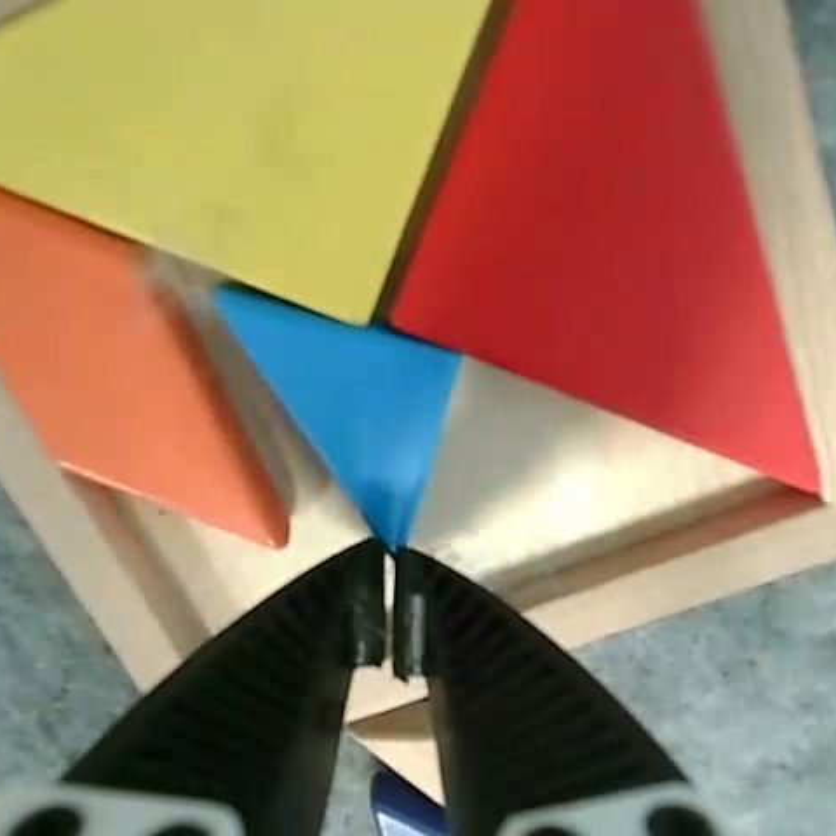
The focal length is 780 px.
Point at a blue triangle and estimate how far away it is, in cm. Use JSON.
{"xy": [363, 394], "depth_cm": 10.6}
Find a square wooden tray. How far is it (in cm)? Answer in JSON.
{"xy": [802, 295], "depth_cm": 10.5}
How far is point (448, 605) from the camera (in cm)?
10.7
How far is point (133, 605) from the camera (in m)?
0.12
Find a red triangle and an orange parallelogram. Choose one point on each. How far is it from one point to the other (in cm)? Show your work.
Red triangle: at (615, 225), depth ~ 10.0 cm
Orange parallelogram: at (58, 331), depth ~ 10.5 cm
Difference in the image plane ~ 7.5 cm
Depth difference = 10.5 - 10.0 = 0.5 cm
Total distance = sqrt(difference in the image plane**2 + depth difference**2) = sqrt(7.5**2 + 0.5**2) = 7.5 cm
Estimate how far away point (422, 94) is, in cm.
9.4
